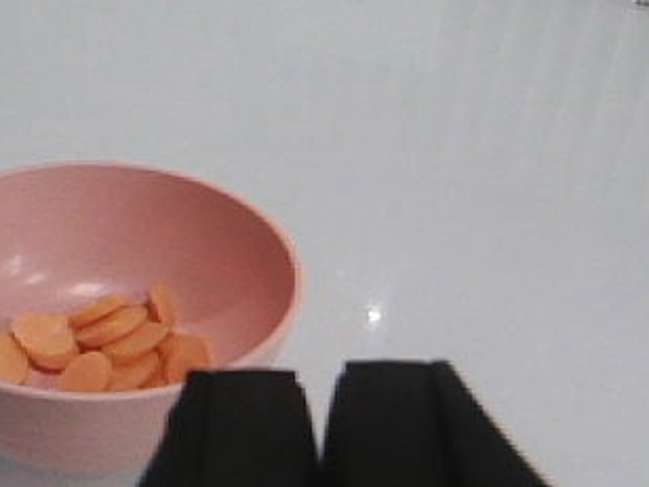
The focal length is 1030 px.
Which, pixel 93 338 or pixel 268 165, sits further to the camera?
pixel 268 165

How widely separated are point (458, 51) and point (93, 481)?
45.8 centimetres

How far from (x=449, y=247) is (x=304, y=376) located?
12.9 cm

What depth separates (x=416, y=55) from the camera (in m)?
0.69

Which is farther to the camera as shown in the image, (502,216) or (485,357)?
(502,216)

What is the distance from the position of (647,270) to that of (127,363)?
265mm

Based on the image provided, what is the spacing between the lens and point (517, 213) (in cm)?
53.5

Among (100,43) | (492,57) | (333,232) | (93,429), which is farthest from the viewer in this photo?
(492,57)

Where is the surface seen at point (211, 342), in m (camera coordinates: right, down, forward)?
(-0.042, 0.037, 0.389)

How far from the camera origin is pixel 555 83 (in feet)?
2.27

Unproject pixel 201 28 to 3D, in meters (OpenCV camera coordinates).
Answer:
(-0.083, -0.144, 0.684)

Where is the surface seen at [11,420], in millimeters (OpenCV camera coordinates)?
(-89, 50, 297)

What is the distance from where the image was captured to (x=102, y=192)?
39.8 centimetres

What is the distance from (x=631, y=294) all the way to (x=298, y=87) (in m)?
0.24

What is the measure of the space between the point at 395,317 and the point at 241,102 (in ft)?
0.68

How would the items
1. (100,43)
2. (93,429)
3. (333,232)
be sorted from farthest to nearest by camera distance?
(100,43) → (333,232) → (93,429)

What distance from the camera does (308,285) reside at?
17.81 inches

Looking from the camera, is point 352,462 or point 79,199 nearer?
point 352,462

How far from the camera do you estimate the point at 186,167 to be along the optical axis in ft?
1.72

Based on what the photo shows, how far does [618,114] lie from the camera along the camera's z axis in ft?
2.17

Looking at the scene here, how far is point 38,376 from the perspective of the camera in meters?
0.37

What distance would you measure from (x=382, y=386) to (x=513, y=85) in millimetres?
588

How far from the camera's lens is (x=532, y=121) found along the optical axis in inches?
24.93
